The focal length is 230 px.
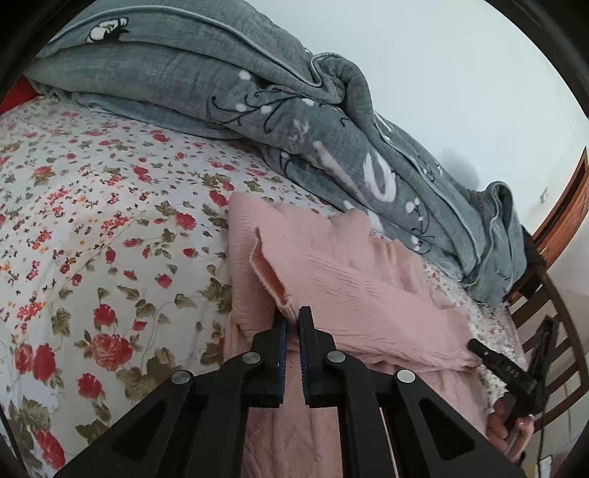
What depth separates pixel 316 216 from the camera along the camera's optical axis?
0.29 m

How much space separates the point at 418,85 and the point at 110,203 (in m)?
0.81

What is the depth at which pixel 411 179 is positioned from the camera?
1.199 ft

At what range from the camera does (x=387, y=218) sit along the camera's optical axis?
1.278 feet

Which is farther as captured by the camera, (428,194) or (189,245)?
(428,194)

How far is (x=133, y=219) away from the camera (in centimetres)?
13.9

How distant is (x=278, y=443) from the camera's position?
0.291ft

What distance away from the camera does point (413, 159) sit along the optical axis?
14.71 inches

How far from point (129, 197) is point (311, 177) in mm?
267

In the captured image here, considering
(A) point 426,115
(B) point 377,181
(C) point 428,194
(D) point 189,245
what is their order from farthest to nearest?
(A) point 426,115 > (C) point 428,194 > (B) point 377,181 > (D) point 189,245

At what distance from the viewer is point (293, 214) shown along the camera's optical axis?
0.26 m

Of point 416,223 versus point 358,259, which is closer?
point 358,259

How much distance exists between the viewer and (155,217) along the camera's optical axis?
0.15 meters

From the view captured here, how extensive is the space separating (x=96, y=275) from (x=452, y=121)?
0.95 meters

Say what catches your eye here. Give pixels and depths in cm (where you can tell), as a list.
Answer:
- pink knitted sweater (353, 278)
- flowered bedsheet (91, 228)
- grey quilt (228, 87): 23.6 cm

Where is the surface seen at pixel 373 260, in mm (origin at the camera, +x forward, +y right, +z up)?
(292, 111, -6)

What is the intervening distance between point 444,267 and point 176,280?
0.57 meters

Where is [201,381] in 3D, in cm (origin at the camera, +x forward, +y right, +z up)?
(6.6, -3.1, -4.4)
